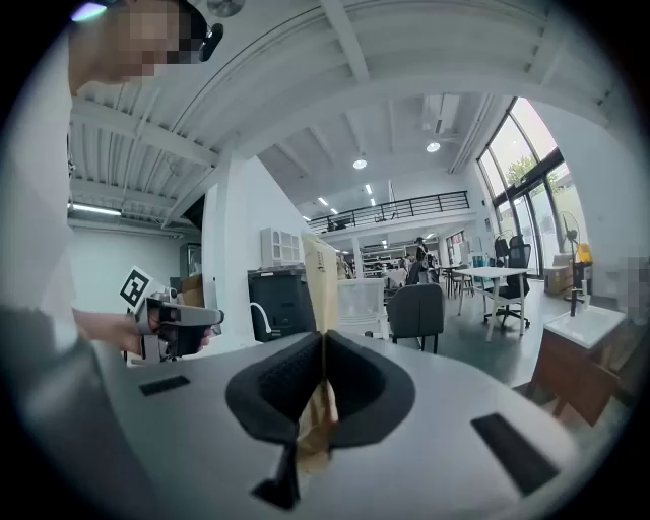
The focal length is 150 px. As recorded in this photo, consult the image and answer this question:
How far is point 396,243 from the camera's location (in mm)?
6213

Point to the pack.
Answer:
[320, 279]

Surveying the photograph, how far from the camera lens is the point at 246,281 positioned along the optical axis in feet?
4.51

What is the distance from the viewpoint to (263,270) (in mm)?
1447

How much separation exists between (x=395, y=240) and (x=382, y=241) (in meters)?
0.57

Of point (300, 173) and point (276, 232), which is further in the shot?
point (300, 173)

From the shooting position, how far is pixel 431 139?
3.90m

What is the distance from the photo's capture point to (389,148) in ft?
15.35

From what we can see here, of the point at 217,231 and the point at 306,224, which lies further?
the point at 306,224

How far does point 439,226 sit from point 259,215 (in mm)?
5981

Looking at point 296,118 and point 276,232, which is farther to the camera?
point 276,232

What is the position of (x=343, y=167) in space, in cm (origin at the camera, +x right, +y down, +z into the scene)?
(77.9, -355.0, 550.5)

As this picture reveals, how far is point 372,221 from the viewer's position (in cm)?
590.0

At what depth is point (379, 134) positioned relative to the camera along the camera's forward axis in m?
4.17

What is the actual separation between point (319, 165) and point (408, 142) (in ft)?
11.17

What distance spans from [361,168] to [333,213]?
2.32 metres

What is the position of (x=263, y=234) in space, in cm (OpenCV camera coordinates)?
(-115.1, -43.6, 278.4)

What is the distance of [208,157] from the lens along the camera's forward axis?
1371 millimetres
